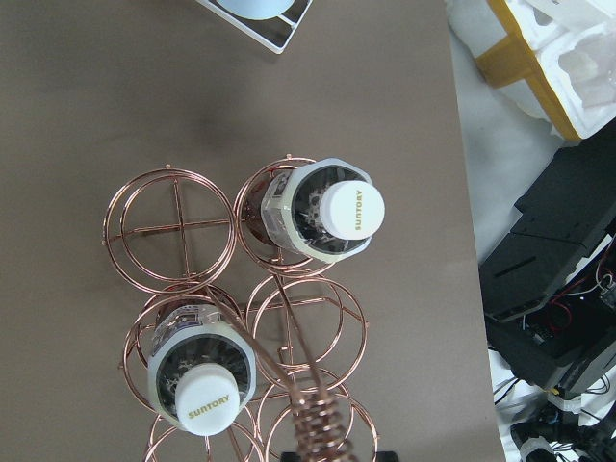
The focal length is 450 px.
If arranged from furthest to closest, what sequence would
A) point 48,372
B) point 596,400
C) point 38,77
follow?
point 596,400, point 48,372, point 38,77

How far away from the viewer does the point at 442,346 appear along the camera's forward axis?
47.7 centimetres

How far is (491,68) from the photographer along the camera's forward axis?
52.3cm

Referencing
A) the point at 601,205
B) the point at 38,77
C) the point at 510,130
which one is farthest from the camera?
the point at 510,130

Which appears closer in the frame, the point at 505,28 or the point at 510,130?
the point at 505,28

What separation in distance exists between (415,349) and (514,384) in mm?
236

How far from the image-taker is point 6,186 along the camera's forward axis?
0.38 m

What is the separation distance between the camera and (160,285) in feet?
1.36

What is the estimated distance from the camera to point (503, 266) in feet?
1.71

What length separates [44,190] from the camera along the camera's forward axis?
0.39 m

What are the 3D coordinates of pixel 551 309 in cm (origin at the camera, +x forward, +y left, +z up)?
(53.9, -29.4, -9.1)

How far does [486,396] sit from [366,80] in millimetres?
361

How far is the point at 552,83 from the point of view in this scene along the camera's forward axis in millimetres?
460

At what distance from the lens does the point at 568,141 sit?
1.914 ft

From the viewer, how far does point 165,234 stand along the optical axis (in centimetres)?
41.2

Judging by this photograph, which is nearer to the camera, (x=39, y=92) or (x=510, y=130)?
(x=39, y=92)

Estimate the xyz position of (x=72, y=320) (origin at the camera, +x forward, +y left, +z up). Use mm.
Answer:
(405, 213, -78)

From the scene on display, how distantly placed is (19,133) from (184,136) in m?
0.14

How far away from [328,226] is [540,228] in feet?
1.23

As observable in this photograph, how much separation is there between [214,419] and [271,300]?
0.21 metres

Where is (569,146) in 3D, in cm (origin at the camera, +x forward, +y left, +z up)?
(57.4, -33.5, 11.2)

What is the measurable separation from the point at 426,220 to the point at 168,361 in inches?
11.77
